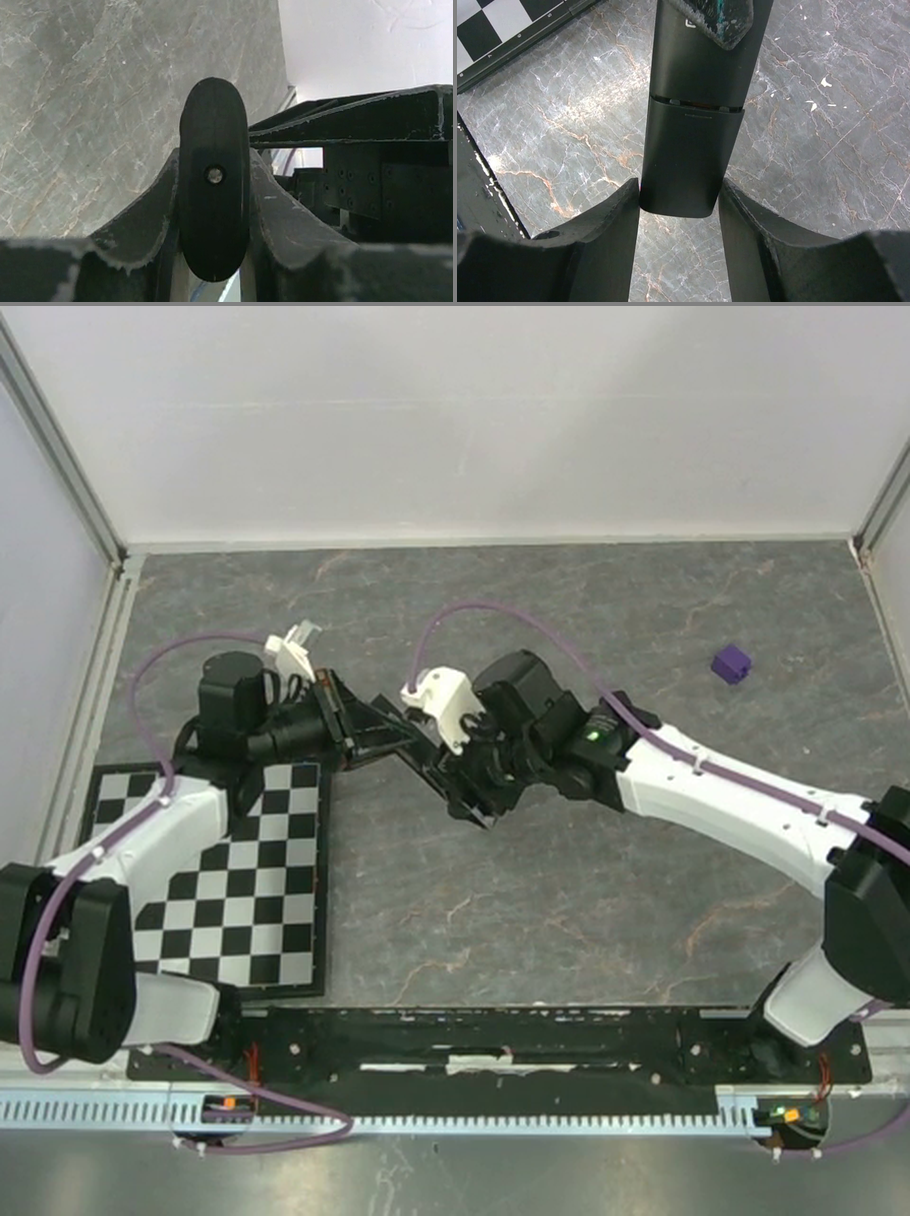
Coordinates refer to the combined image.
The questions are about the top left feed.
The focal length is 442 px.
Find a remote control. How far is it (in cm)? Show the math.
Pixel: (214, 193)
Endpoints: (211, 281), (216, 78)
Apparent span = √((216 − 211)² + (281 − 78)²) = 203 px
Actual span ≈ 4.4 cm
Distance from the camera = focal length × actual span ÷ apparent span = 442 × 4.4 ÷ 203 = 9.6 cm
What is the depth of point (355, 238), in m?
0.221
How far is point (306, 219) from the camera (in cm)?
8.6
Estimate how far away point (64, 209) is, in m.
0.319
